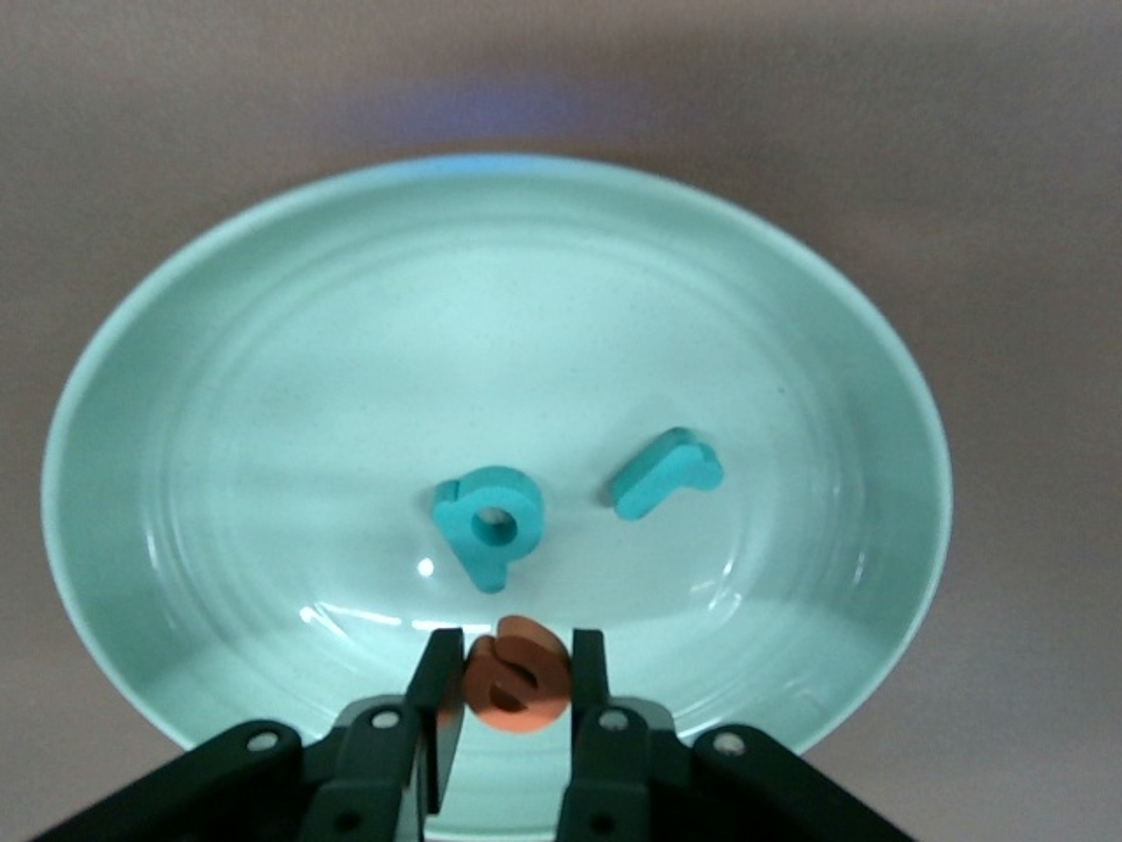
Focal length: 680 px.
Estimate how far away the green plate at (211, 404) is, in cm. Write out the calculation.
Real size ≈ 17.9 cm
Opposite edges: (48, 449), (947, 454)
Size in pixels = sqrt((947 - 48)^2 + (454 - 449)^2) = 899 px
Depth = focal length * real size / size in pixels = 680 * 17.9 / 899 = 13.5 cm
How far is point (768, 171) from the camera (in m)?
0.135
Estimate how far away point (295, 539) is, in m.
0.171
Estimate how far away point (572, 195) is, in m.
0.120
